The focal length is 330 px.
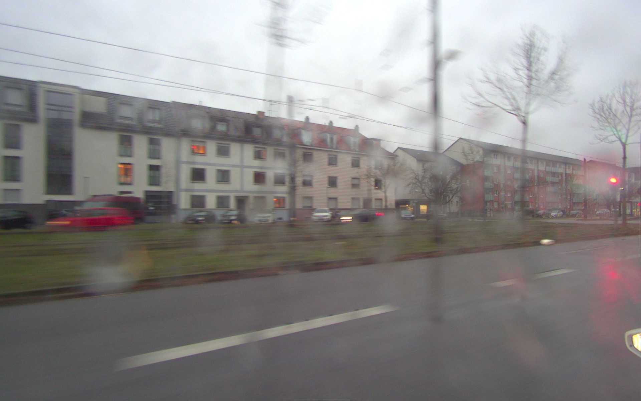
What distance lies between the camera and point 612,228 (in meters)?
18.3

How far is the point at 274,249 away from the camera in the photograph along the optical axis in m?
8.58

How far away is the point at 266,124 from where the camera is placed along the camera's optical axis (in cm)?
834

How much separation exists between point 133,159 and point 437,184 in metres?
33.4

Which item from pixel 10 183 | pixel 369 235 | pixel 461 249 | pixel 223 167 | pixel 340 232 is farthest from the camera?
pixel 223 167

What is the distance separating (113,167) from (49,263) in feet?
104

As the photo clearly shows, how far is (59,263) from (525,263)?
10486mm

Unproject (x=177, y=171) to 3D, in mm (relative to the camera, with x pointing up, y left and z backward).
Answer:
(3404, 16268, -36732)

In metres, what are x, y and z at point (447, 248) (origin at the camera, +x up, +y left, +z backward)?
(-1.36, -3.87, -10.24)

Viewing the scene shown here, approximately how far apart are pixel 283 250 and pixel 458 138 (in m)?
78.3

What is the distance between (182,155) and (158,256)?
3248cm

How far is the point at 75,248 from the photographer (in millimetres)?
9296

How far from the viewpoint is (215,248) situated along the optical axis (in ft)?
30.6

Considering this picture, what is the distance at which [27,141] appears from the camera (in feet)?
98.1

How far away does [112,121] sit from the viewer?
3333 cm

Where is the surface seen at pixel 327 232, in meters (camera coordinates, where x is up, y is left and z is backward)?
(-1.29, -0.22, -15.04)

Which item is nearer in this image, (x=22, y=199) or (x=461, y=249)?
(x=461, y=249)

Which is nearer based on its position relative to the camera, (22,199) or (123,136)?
(22,199)

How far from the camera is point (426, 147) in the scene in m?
11.5

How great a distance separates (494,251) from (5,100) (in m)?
40.5

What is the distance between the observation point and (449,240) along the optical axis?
432 inches

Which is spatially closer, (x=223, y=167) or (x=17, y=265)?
(x=17, y=265)

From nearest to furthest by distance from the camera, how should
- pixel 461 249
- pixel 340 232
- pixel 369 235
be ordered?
pixel 461 249 < pixel 369 235 < pixel 340 232
